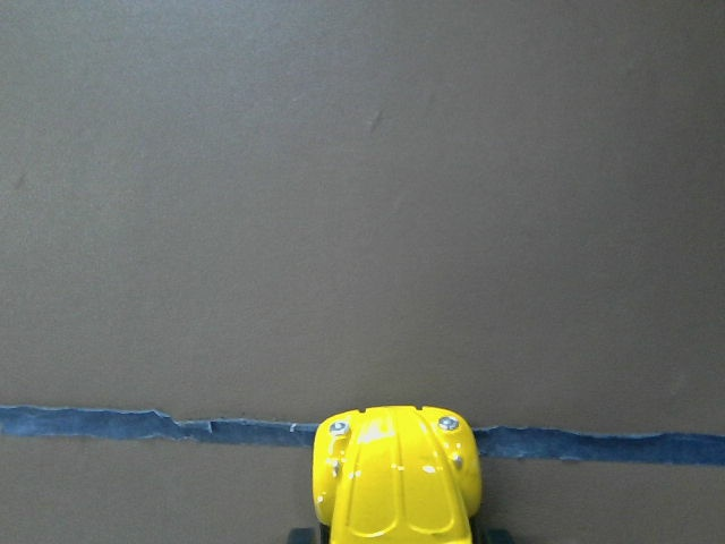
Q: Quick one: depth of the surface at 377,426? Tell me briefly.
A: The surface at 377,426 has a depth from the camera of 148 millimetres.
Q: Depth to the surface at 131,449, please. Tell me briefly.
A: The distance from the camera to the surface at 131,449 is 167 millimetres.
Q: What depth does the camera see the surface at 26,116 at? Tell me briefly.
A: The surface at 26,116 lies at roughly 186 millimetres from the camera.
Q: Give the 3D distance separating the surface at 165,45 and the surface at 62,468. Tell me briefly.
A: The real-world distance between the surface at 165,45 and the surface at 62,468 is approximately 148 millimetres.
